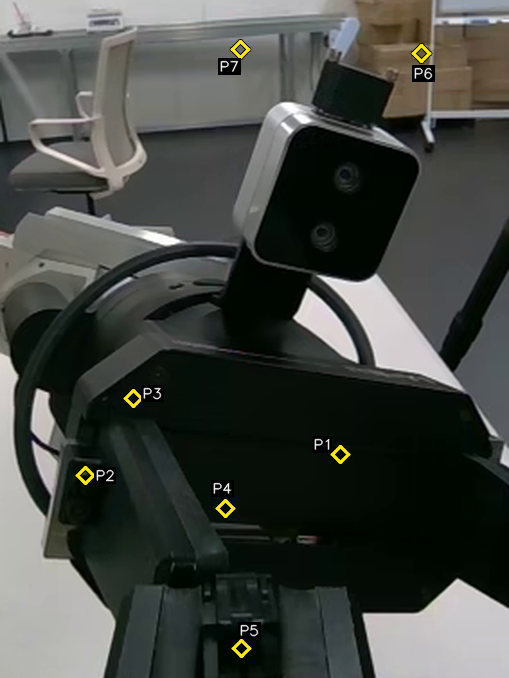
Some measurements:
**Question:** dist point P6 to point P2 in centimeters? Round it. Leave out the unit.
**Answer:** 478

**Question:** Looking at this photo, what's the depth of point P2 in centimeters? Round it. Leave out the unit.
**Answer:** 16

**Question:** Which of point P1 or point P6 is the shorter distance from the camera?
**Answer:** point P1

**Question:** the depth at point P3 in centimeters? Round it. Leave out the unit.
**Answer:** 17

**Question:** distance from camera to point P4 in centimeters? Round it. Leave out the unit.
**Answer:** 18

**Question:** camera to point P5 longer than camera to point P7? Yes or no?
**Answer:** no

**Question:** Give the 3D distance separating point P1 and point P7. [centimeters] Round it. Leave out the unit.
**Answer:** 497

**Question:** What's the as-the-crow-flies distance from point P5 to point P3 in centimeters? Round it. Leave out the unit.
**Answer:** 8

